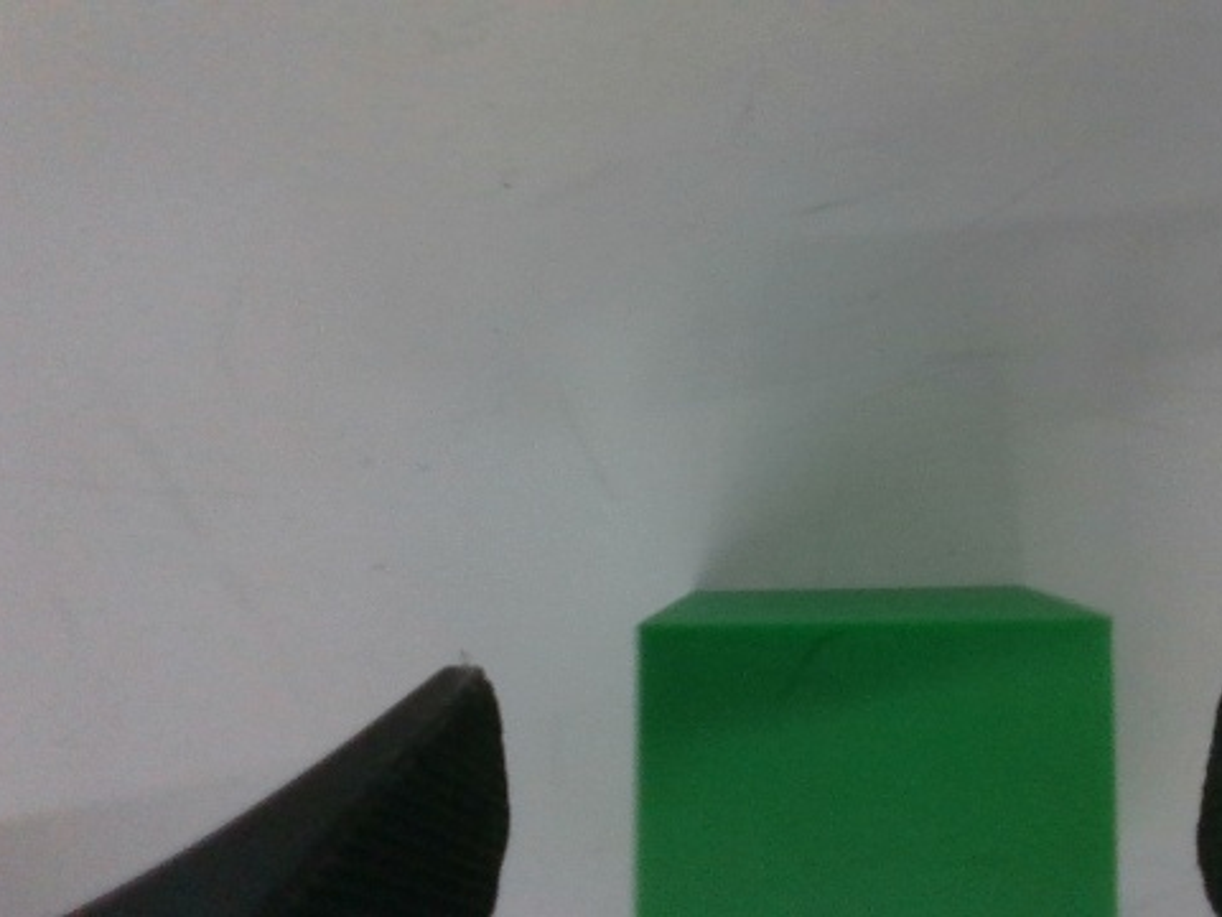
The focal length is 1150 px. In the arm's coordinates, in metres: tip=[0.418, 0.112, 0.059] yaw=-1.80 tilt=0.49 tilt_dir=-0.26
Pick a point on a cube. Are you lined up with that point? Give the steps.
Cube: at (869, 750)
Spot straight below the gripper: (843, 775)
Gap right in the image ≈ 0.001 m
Gap up in the image ≈ 0.002 m
Image right, in the arm's axes = (cos(yaw), sin(yaw)) = (cos(-1.80), sin(-1.80)) = (-0.227, -0.974)
Image up, in the arm's axes = (-sin(yaw), cos(yaw)) = (0.974, -0.227)
Move = gap right × image right + gap up × image up = 0.001 × (-0.227, -0.974) + 0.002 × (0.974, -0.227) = (0.002, -0.001) m
New position = tip + move = (0.418, 0.112) + (0.002, -0.001) = (0.420, 0.111) m
Length of the move = √(0.002² + (-0.001)²) = 0.002 m
Lined up (within 0.02 m)? 0.002 < 0.02, so yes
